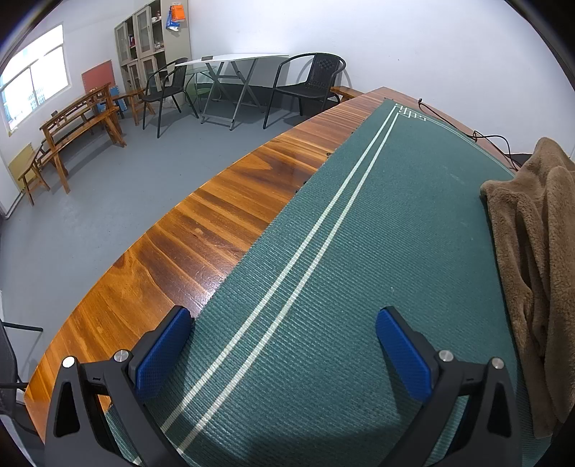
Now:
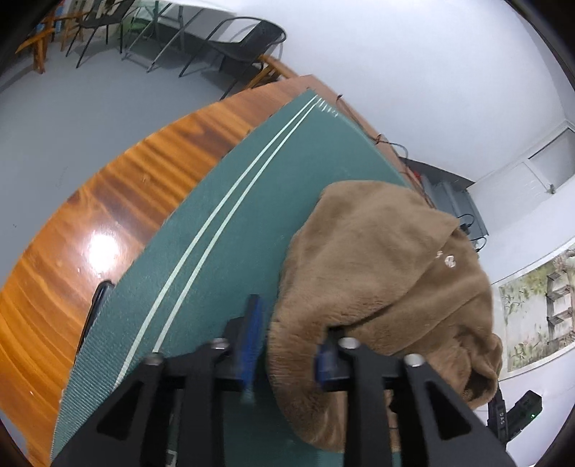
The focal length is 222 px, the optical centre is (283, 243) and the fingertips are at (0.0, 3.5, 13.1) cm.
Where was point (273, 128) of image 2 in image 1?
[359, 144]
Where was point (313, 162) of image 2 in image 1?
[414, 173]
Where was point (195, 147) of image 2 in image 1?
[261, 185]
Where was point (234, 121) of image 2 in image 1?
[308, 148]
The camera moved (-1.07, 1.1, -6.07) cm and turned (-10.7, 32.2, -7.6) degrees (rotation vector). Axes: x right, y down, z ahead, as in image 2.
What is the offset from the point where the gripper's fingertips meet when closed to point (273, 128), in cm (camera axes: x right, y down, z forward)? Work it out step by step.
In image 1: (359, 144)
Lens distortion: too large to triangulate
Estimated depth ≈ 27.4 cm
Right of the camera ≈ -1.4 cm
Down from the camera ≈ -15.9 cm
Offset = (right, down, depth) − fingertips = (-1.4, -15.9, 27.4) − (0.0, 3.5, 13.1) = (-1.4, -19.4, 14.3) cm
Would closing now pinch that exact spot? no
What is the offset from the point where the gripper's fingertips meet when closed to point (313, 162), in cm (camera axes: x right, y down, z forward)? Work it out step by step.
In image 1: (414, 173)
Lens distortion: too large to triangulate
Estimated depth ≈ 29.3 cm
Right of the camera ≈ 4.2 cm
Down from the camera ≈ -11.4 cm
Offset = (right, down, depth) − fingertips = (4.2, -11.4, 29.3) − (0.0, 3.5, 13.1) = (4.2, -14.9, 16.2) cm
Would closing now pinch that exact spot? no
